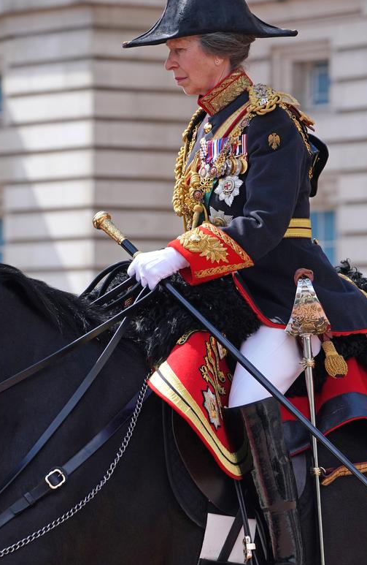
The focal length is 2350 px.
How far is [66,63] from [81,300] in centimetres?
2929

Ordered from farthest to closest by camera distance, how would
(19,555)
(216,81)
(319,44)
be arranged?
(319,44) > (216,81) > (19,555)

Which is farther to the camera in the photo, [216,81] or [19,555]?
[216,81]

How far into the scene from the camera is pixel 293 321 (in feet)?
27.0

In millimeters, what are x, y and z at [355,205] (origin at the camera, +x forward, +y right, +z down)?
(34612, 2541, -1130)

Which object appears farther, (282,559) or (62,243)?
(62,243)

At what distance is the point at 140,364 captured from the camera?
832cm

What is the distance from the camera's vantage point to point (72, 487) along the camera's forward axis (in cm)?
760

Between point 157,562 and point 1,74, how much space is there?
32148mm

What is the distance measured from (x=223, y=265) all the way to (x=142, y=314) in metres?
0.64

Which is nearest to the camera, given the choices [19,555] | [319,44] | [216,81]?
[19,555]

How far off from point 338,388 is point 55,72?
29.4 m

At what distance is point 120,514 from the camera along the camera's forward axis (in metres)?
7.69

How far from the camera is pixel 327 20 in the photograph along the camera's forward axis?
35.2 metres

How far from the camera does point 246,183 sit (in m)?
8.26

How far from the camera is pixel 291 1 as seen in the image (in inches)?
1399

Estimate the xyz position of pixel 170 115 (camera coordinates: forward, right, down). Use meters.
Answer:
(37.96, -0.21, -2.69)

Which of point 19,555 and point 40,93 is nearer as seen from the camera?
point 19,555

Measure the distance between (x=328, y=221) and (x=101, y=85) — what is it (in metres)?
4.29

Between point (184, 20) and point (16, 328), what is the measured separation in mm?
1270

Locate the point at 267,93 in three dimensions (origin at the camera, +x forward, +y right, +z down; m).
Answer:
(8.60, 0.31, -0.69)

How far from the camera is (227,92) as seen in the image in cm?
871

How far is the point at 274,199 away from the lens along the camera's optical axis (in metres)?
8.10
